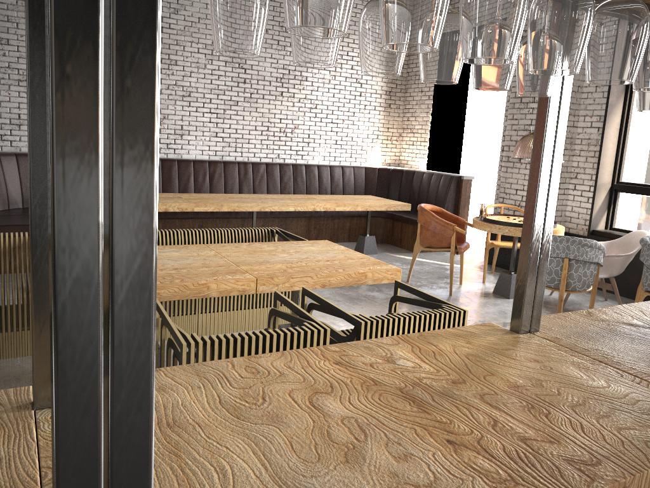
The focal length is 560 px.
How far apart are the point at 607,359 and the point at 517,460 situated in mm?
646

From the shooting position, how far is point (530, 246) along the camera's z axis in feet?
5.09

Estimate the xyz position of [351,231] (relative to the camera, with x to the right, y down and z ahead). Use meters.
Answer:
(0.42, -0.01, 8.68)

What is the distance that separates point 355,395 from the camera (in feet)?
3.74

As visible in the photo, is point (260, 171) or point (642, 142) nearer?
point (642, 142)

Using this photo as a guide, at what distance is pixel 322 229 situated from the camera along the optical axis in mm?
8422

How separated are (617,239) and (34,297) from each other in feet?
20.6

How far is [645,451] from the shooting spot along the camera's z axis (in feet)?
3.27

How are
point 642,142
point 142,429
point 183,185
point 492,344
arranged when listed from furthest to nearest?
point 183,185
point 642,142
point 492,344
point 142,429

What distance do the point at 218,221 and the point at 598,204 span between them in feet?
15.7

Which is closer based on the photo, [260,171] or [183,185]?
[183,185]

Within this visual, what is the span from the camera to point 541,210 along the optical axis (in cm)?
155

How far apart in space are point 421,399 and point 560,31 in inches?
28.5

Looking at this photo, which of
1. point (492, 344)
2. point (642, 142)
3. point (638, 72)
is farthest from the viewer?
point (642, 142)

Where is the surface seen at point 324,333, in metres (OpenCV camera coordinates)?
(0.00, 0.45, 2.50)

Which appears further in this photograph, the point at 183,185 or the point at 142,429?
the point at 183,185

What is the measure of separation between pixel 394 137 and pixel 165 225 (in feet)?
14.8

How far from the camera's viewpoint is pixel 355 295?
18.8 ft

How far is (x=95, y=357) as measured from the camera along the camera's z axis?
1.53 ft

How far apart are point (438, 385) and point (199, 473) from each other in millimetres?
571

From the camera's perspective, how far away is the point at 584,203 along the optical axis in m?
6.84

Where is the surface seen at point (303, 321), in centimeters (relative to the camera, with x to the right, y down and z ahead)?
(-10, 41, 263)

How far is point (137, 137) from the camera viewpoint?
0.45 m
